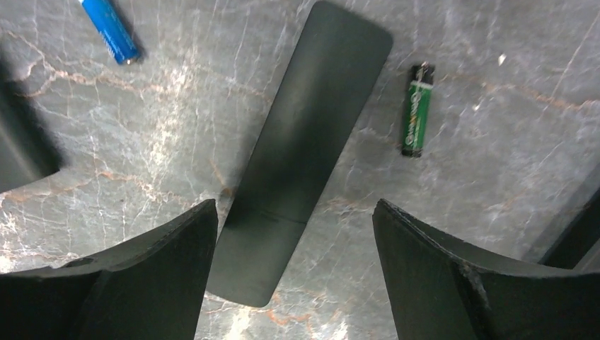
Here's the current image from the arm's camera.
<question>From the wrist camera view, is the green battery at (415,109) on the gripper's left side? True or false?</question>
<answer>False.</answer>
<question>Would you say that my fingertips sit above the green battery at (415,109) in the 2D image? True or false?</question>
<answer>False.</answer>
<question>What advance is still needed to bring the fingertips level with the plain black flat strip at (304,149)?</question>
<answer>0.6 inches.</answer>
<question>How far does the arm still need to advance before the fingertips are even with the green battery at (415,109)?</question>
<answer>1.2 inches.</answer>
